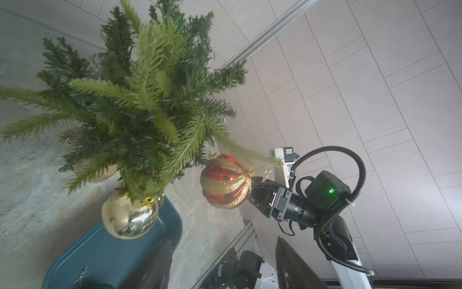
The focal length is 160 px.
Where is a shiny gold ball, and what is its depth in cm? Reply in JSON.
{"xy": [129, 219], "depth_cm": 17.1}
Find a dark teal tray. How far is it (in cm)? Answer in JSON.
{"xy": [111, 257], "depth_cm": 34.0}
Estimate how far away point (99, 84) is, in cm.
13.7
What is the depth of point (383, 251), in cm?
61.1
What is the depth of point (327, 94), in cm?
65.2
